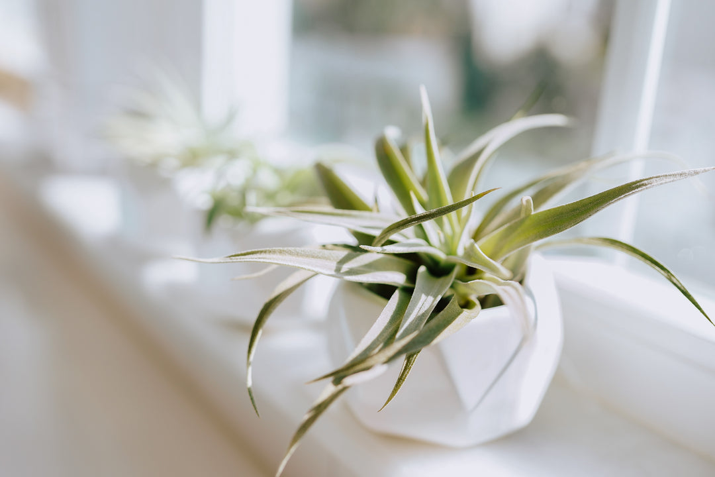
- Find the distance between the blurred background plant at (203, 152) and the green leaf at (332, 264). (in inches) Roughly is fine. Tell me briefly.
- About 10 inches, straight-line.
- Please identify which of the blurred background plant at (203, 152) and the white ceramic pot at (456, 370) is nearest the camera. Answer in a sentence.
- The white ceramic pot is closer to the camera.
- Check whether the green leaf at (332, 264) lies at a greater depth than the point at (238, 91). (yes/no)
- no
- Is the point at (238, 301) nearer than 8 inches to the camera or not? (yes/no)
- no
